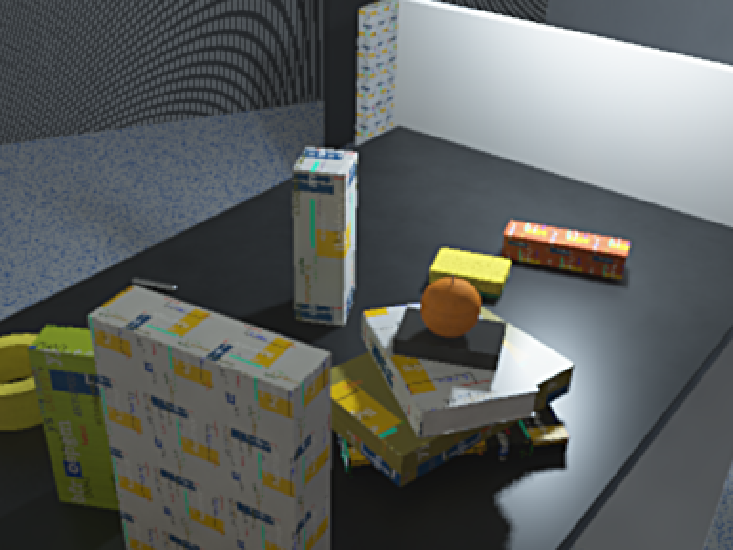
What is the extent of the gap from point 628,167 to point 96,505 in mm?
1020

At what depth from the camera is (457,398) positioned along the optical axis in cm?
90.9

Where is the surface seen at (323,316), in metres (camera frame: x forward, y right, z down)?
(1.184, -0.055, 0.053)

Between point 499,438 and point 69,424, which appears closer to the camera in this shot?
point 69,424

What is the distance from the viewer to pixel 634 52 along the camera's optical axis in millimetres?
1445

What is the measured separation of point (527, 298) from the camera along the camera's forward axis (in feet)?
4.12

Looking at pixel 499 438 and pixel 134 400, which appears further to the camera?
pixel 499 438

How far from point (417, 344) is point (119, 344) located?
34.7 centimetres

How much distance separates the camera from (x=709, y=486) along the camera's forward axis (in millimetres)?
1670

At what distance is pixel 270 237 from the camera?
1.38 metres

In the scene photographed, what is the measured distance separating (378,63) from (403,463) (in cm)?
181.9

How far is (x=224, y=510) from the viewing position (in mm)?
739

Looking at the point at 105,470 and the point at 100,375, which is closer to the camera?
the point at 100,375

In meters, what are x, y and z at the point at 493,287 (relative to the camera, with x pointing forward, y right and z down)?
(1.244, 0.171, 0.017)

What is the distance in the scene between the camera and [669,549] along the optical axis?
1784mm

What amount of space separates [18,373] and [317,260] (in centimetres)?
37.7

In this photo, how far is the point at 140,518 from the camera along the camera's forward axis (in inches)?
31.73
